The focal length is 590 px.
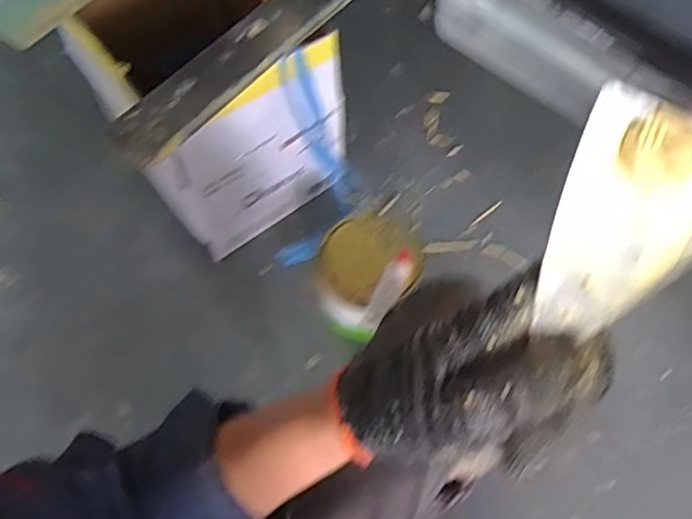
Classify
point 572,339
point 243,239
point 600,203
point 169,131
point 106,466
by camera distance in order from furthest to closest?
point 243,239 → point 169,131 → point 106,466 → point 572,339 → point 600,203

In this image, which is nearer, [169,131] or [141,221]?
[169,131]

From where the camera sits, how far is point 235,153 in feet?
2.717

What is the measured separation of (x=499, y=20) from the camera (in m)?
0.711

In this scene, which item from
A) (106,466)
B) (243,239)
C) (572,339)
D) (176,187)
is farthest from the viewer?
(243,239)

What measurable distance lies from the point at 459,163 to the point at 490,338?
0.872 meters

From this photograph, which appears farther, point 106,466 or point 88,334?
point 88,334

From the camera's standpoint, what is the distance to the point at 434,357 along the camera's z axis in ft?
0.910

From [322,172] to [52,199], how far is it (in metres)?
0.494

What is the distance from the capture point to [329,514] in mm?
456

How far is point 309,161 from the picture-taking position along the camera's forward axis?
38.05 inches

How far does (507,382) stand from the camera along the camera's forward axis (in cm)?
25.8

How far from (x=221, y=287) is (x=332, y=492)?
635mm

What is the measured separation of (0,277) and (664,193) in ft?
3.614

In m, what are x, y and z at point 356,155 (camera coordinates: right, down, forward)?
(0.022, -0.202, 1.120)

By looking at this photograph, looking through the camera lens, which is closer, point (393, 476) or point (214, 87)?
point (393, 476)

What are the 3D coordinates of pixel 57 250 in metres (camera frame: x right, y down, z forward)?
(-0.493, -0.021, 1.064)

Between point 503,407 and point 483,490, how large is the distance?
699 millimetres

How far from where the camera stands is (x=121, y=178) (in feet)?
3.455

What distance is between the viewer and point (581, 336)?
275 mm

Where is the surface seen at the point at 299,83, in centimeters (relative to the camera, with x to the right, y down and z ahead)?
(-6.3, -24.4, 79.8)

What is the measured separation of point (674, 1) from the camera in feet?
1.634

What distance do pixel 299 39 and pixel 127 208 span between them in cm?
47.9
